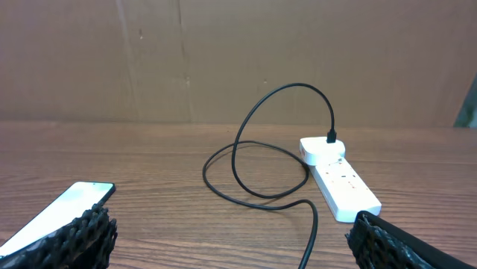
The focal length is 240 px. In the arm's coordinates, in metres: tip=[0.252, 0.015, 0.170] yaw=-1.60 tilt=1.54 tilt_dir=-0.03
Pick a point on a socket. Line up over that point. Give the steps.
Socket: pixel (340, 178)
Going straight down, the gripper lands: below the picture
Error right in the picture ~ 0.155 m
Error up in the picture ~ 0.235 m
Picture right, in the arm's axes = (cos(yaw), sin(yaw)) = (cos(-1.60), sin(-1.60)) = (-0.029, -1.000)
Picture up, in the arm's axes = (-sin(yaw), cos(yaw)) = (1.000, -0.029)
Move = error right * picture right + error up * picture up = 0.155 * (-0.029, -1.000) + 0.235 * (1.000, -0.029) = (0.231, -0.162) m
New position = tip + move = (0.252, 0.015) + (0.231, -0.162) = (0.483, -0.147) m
Length of the move = sqrt(0.231**2 + (-0.162)**2) = 0.282 m
Lined up already (within 0.02 m)? 0.282 >= 0.02, so no
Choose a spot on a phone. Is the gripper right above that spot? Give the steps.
Phone: pixel (67, 206)
Going straight down, the gripper lands: below the picture
Error right in the picture ~ -0.255 m
Error up in the picture ~ 0.199 m
Picture right, in the arm's axes = (cos(yaw), sin(yaw)) = (cos(-1.60), sin(-1.60)) = (-0.029, -1.000)
Picture up, in the arm's axes = (-sin(yaw), cos(yaw)) = (1.000, -0.029)
Move = error right * picture right + error up * picture up = -0.255 * (-0.029, -1.000) + 0.199 * (1.000, -0.029) = (0.206, 0.249) m
New position = tip + move = (0.252, 0.015) + (0.206, 0.249) = (0.458, 0.264) m
Length of the move = sqrt(0.206**2 + 0.249**2) = 0.323 m
Lined up (within 0.02 m)? 0.323 >= 0.02, so no
